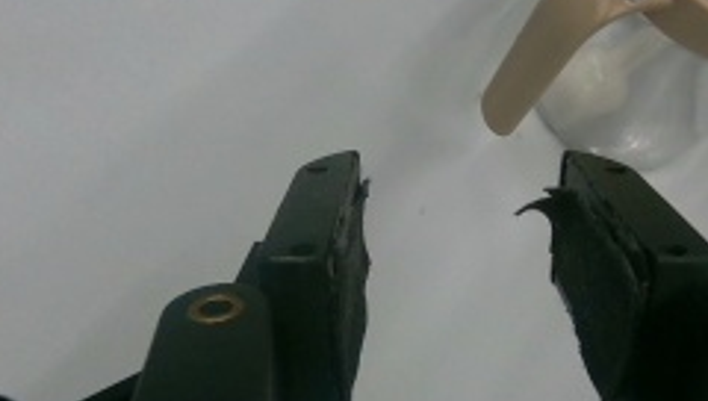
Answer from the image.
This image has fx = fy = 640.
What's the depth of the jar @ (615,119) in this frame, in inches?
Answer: 9.9 in.
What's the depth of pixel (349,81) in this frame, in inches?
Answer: 9.9 in.
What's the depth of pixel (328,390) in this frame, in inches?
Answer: 3.2 in.
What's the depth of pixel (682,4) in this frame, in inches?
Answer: 6.6 in.
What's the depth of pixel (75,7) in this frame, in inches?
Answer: 10.0 in.
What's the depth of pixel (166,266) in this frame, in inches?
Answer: 8.7 in.
